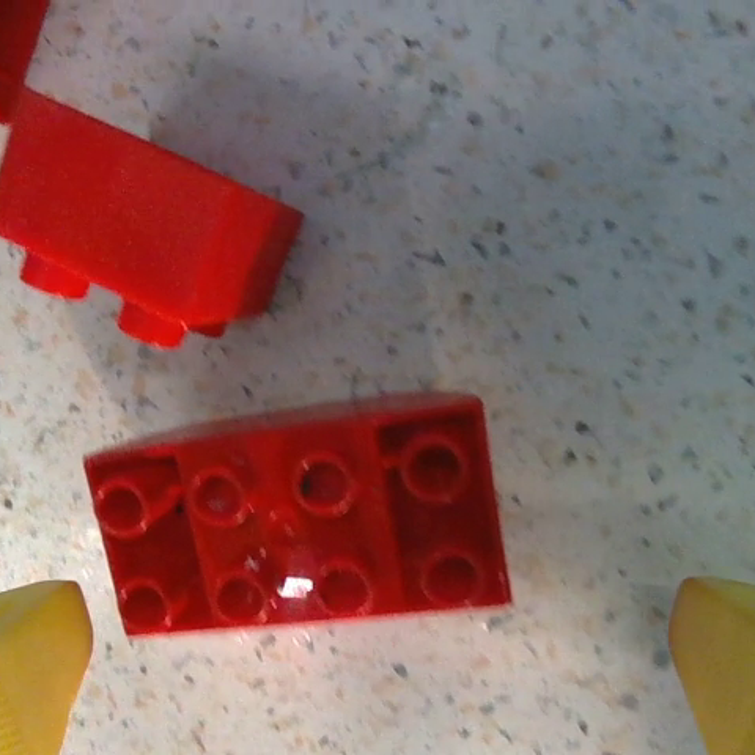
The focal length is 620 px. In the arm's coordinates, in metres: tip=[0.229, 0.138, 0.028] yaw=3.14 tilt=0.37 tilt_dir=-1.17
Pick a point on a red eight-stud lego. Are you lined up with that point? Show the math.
Red eight-stud lego: at (298, 511)
Going straight down, the gripper lands at: (377, 612)
Error right in the image ≈ -0.011 m
Error up in the image ≈ 0.016 m
Image right, in the arm's axes = (cos(yaw), sin(yaw)) = (cos(3.14), sin(3.14)) = (-1.000, 0.002)
Image up, in the arm's axes = (-sin(yaw), cos(yaw)) = (-0.002, -1.000)
Move = error right × image right + error up × image up = -0.011 × (-1.000, 0.002) + 0.016 × (-0.002, -1.000) = (0.011, -0.016) m
Goal = tip + move = (0.229, 0.138) + (0.011, -0.016) = (0.240, 0.122) m
Distance to move = √(0.011² + (-0.016)²) = 0.019 m
Lined up (within 0.02 m)? 0.019 < 0.02, so yes
